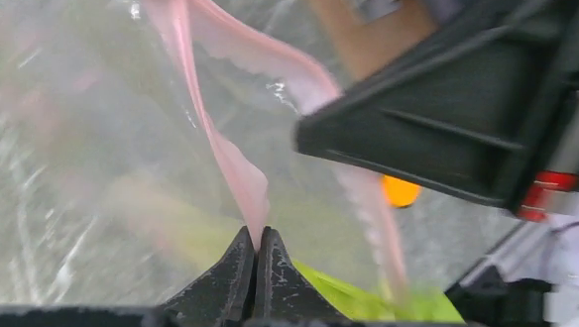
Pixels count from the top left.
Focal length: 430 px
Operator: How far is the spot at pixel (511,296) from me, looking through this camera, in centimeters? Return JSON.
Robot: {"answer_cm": 53.4}
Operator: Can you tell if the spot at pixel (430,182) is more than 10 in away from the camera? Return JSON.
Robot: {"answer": false}
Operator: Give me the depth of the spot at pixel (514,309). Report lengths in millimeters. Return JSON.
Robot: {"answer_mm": 523}
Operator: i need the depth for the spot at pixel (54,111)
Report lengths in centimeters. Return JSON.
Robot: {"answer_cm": 43.9}
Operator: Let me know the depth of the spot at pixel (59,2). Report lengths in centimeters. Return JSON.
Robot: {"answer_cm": 47.4}
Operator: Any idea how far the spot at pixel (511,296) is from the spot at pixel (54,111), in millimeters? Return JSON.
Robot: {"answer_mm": 577}
